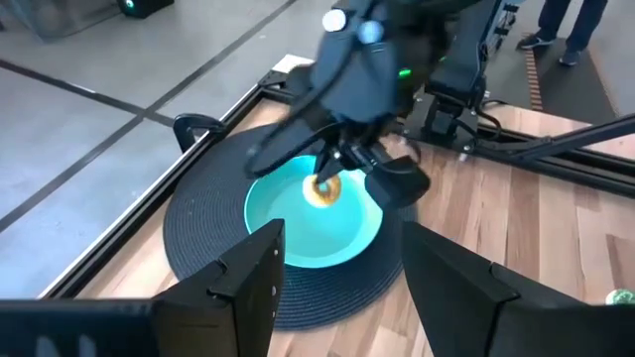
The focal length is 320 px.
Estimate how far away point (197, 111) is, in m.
2.244
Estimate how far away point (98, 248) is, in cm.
44.2
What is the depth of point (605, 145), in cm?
58.4
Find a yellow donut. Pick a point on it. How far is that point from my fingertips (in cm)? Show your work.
Where the fingertips would meet: pixel (349, 237), depth ≈ 11.0 cm
Yellow donut: pixel (320, 197), depth ≈ 40.7 cm
Ahead = object depth - fingertip depth = 40.7 - 11.0 = 29.7 cm
Right of the fingertips ≈ -0.9 cm
Down from the fingertips ≈ 0.2 cm
Distance = √(ahead² + right² + down²) = √(29.7² + (-0.9)² + 0.2²) = 29.7 cm
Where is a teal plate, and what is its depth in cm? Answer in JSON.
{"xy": [331, 232], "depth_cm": 47.2}
